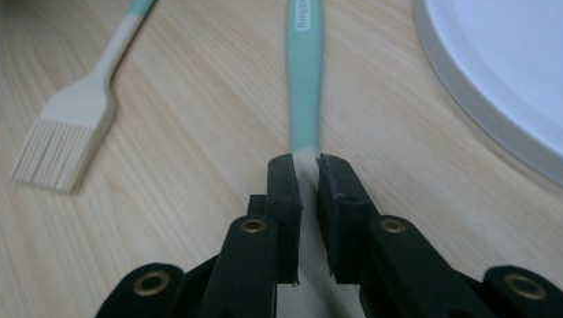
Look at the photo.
What's the distance to the spot at pixel (484, 207) from the camera position (m)? Digits only. 0.108
closest to cam between the spot at pixel (85, 48) and the spot at pixel (506, 192)? spot at pixel (506, 192)
How far is the spot at pixel (530, 63) from where the picture was taken (m)? Digits only. 0.117
Based on this photo, what's the distance between the spot at pixel (484, 207) and the spot at pixel (530, 63) (m)? Digits only. 0.061
